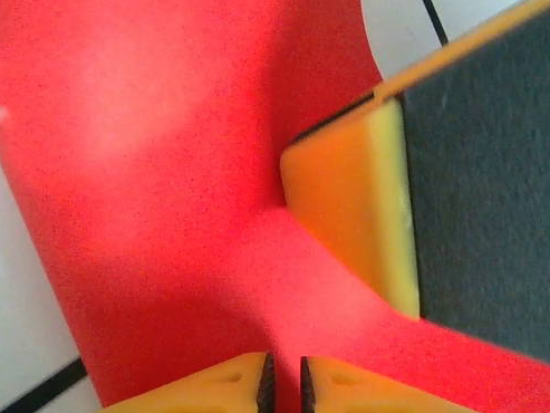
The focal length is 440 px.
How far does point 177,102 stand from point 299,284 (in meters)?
0.05

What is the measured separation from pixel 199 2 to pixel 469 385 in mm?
123

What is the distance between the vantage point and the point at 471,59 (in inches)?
2.14

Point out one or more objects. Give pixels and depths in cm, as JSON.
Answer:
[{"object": "red sheet", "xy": [150, 145], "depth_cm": 8.3}]

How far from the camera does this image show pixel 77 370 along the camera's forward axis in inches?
3.09

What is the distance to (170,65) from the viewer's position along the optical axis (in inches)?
3.38

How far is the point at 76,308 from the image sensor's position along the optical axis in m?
0.08

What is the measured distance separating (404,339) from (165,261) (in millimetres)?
67

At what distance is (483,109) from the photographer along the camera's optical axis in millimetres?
55

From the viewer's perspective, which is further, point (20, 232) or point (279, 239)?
point (279, 239)

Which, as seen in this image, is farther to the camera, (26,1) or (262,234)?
(262,234)

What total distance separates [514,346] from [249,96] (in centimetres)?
6.8

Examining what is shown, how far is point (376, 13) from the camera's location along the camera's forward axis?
0.395ft

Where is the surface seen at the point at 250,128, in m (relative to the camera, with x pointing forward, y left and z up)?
(0.095, 0.005, 0.017)

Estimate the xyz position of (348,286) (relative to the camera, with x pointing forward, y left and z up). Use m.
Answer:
(0.106, -0.018, -0.019)

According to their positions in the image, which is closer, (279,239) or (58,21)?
(58,21)

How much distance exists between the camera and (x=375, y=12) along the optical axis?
0.395ft

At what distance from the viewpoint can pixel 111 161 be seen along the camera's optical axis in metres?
0.08
